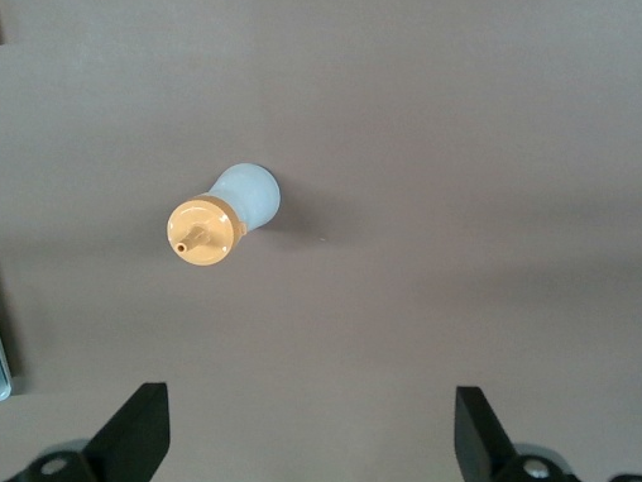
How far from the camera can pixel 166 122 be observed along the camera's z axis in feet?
1.708

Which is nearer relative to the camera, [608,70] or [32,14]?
[608,70]

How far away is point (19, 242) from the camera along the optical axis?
0.576m

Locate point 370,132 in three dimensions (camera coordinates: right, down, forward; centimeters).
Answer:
(5.2, -11.3, 50.2)

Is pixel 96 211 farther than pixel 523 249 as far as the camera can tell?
Yes

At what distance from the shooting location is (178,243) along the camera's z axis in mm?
367

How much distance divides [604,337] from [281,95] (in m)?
0.449

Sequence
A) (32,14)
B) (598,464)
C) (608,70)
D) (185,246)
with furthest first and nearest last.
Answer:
1. (598,464)
2. (32,14)
3. (608,70)
4. (185,246)

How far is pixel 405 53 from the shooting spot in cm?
47.7

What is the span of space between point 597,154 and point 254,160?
1.176 feet

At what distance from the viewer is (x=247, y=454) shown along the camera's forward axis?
63.1cm

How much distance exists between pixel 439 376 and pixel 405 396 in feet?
0.158

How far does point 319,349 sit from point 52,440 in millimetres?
371

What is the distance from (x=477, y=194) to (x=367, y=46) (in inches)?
7.51

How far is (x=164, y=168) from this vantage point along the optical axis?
0.535m

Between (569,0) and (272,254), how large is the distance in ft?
1.307

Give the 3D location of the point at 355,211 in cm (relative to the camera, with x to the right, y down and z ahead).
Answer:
(3.8, -3.2, 52.8)

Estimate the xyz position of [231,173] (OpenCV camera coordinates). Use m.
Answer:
(-0.089, -0.068, 0.494)

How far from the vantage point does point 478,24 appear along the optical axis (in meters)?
0.463

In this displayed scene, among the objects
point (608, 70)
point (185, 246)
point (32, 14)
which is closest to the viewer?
point (185, 246)

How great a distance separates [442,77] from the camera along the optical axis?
1.575 feet

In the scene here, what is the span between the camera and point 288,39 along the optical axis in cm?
48.5
